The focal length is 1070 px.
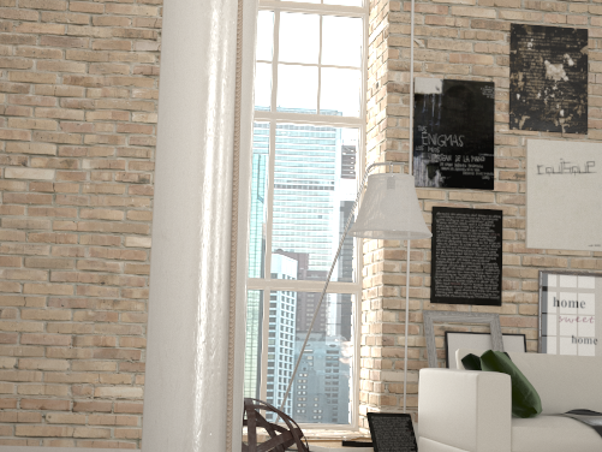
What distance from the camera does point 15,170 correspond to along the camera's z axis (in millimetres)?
7122

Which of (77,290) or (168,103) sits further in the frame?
(77,290)

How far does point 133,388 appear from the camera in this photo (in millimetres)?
7097

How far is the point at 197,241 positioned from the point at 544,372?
4131 mm

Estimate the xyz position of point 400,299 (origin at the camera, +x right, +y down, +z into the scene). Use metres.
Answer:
(0.69, 0.51, 7.46)

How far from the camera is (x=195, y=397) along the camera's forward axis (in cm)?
245

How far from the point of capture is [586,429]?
212 inches

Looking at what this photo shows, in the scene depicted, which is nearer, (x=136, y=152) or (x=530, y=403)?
(x=530, y=403)

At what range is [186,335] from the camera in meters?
2.47

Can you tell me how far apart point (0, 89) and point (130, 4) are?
107cm

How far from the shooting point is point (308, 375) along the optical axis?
8.00 metres

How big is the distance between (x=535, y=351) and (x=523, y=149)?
1432mm

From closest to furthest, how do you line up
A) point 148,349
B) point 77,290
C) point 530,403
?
point 148,349, point 530,403, point 77,290

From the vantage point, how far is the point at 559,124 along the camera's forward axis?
778cm

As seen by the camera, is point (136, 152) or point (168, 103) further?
point (136, 152)

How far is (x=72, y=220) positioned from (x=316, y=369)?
7.11 ft

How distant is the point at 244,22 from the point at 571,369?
4.22m

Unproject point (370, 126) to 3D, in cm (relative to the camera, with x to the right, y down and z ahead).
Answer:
(52, -74, 807)

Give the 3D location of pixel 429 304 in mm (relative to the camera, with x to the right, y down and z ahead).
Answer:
(888, 546, 7490)

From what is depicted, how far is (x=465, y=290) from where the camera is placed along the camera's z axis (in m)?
7.52

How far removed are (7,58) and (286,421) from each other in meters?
4.00

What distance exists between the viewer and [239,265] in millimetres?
2543

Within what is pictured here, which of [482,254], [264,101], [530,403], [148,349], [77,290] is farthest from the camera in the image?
[264,101]
